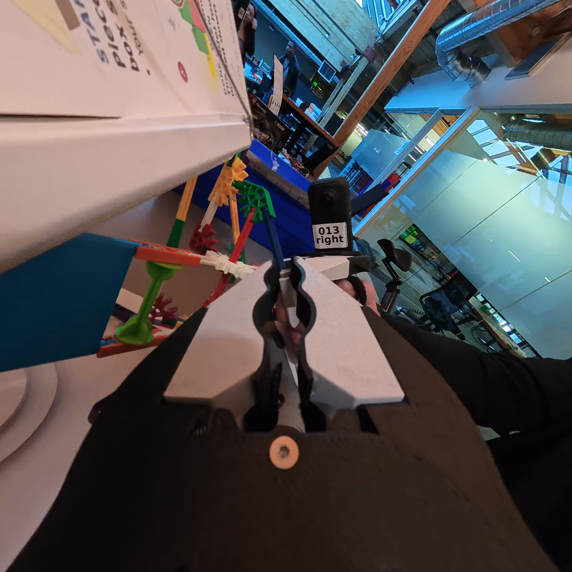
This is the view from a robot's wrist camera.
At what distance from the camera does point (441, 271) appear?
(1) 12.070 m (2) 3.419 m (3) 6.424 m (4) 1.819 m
2
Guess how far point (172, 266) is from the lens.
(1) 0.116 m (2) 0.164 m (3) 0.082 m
1
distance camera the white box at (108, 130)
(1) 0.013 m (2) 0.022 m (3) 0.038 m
3
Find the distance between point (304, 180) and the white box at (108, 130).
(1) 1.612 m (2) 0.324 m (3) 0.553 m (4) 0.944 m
3
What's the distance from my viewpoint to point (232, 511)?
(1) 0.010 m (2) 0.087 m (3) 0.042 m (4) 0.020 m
3
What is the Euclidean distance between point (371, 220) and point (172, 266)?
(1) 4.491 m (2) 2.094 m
1
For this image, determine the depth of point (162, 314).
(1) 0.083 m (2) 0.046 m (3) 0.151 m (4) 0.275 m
3
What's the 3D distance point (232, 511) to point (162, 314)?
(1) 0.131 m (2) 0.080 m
1
